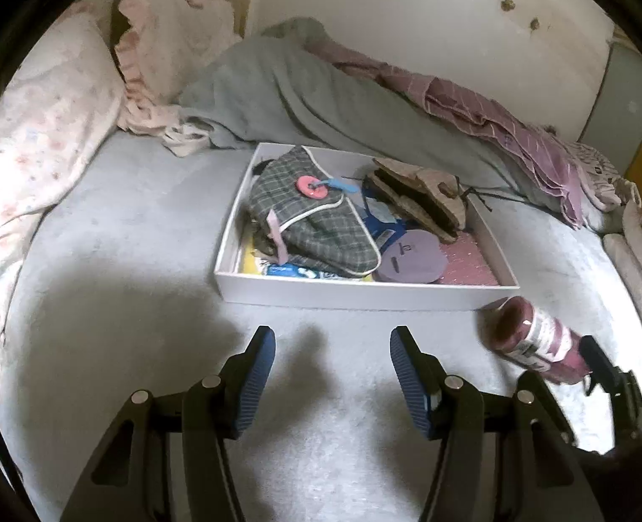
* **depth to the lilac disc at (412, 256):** 8.4 inches
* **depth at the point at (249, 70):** 10.9 inches
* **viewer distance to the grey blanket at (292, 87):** 11.6 inches
